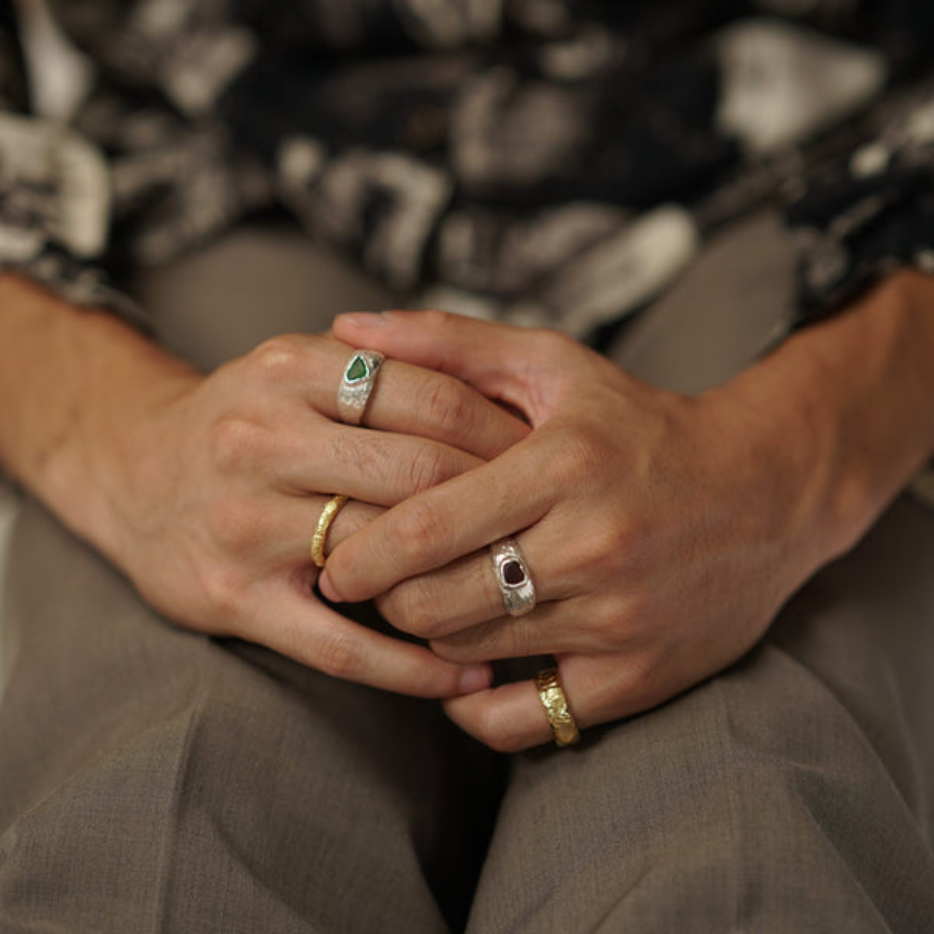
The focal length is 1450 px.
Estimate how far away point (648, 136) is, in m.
0.504
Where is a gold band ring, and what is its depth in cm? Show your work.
Location: (556, 707)
Edge pixels: (544, 668), (570, 744)
Apparent size = √((570 - 544)² + (744 - 668)²) = 80 px
Physical size ≈ 2.1 cm
Depth = focal length · physical size / apparent size = 1450 · 2.1 / 80 = 38.1 cm
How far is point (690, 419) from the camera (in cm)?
39.1
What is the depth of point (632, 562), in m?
0.365
